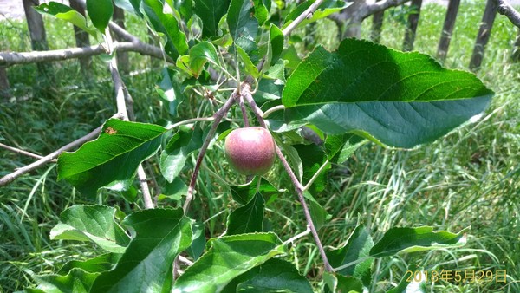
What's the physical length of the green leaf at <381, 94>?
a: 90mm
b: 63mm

a

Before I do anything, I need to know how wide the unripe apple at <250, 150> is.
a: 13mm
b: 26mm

b

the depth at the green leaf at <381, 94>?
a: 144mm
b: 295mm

b

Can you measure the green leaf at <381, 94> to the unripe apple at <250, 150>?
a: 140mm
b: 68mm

b

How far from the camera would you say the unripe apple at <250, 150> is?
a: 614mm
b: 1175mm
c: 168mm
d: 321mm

d

